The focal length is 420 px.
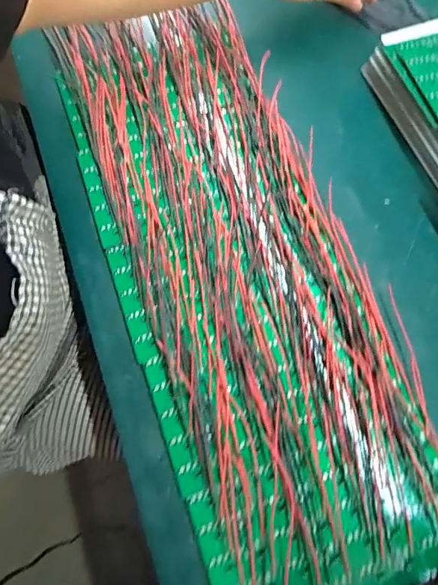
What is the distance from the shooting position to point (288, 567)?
321 millimetres

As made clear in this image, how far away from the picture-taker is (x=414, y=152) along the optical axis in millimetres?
389

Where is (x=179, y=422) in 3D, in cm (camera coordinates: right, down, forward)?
(-3.1, 9.6, 33.7)

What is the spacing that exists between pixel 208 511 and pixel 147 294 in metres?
0.165

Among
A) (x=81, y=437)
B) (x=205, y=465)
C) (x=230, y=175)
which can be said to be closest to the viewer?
(x=205, y=465)

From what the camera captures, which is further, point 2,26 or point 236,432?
point 236,432

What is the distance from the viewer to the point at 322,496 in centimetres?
33.1

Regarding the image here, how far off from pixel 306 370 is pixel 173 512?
0.143 m

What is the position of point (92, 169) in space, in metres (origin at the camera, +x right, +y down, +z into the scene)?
(-0.118, -0.115, 0.373)

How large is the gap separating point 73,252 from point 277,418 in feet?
0.721

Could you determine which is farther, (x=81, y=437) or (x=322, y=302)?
(x=81, y=437)

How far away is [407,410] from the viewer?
0.342m

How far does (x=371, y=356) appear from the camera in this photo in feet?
1.141

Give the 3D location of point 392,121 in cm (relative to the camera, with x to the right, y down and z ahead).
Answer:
(17.2, -17.0, 39.6)

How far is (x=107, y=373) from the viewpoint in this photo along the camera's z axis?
13.93 inches

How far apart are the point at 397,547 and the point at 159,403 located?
19.4 centimetres

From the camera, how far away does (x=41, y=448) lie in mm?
499

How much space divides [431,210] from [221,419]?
261mm

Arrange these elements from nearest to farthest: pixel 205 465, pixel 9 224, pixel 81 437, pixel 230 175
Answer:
pixel 9 224, pixel 205 465, pixel 230 175, pixel 81 437

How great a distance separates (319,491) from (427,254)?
211 millimetres

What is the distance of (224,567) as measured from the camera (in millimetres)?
320

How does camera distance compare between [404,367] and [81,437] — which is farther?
[81,437]

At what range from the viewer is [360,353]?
0.347 metres
